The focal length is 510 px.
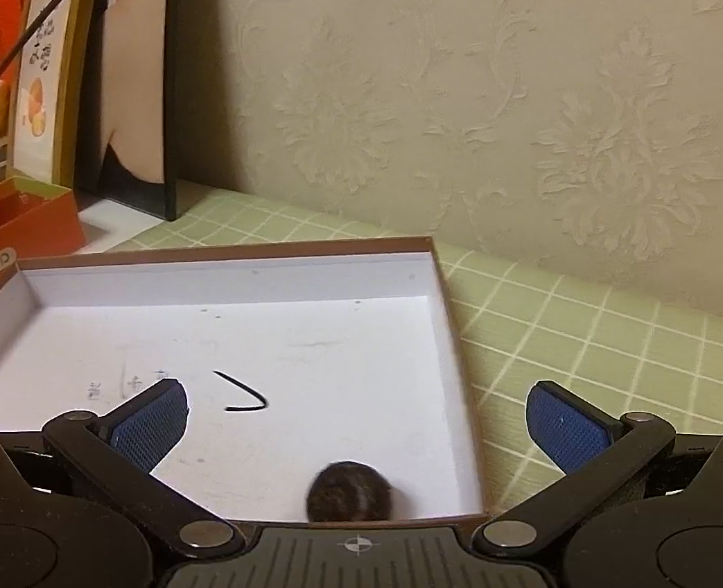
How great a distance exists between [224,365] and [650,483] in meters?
0.266

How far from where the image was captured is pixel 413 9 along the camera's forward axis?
35.9 cm

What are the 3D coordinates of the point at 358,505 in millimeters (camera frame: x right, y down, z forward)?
(-1, 82, 189)

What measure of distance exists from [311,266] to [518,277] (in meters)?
0.149

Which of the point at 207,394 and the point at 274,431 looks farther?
the point at 207,394

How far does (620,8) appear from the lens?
0.893ft

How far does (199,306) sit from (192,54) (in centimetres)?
33.1

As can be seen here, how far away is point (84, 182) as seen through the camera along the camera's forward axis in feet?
1.958

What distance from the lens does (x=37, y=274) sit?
0.359m

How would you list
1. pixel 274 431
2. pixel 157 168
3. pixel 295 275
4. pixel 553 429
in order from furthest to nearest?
pixel 157 168 > pixel 295 275 > pixel 274 431 > pixel 553 429

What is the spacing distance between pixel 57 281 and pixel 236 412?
0.677 ft

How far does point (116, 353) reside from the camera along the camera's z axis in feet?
1.049

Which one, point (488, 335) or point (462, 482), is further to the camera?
point (488, 335)

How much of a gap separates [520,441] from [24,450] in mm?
225

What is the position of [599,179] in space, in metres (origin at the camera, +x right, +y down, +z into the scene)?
(0.173, -0.081, 0.341)

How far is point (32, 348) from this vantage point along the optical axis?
12.89 inches

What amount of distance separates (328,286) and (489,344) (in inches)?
4.54

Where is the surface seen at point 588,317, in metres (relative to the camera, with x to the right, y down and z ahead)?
(0.150, 0.017, 0.321)

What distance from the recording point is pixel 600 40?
0.956ft

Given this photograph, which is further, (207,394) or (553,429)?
(207,394)

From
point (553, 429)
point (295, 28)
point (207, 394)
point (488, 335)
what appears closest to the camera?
point (553, 429)

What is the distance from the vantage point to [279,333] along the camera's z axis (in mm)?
331

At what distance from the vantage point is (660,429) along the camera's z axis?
0.273ft
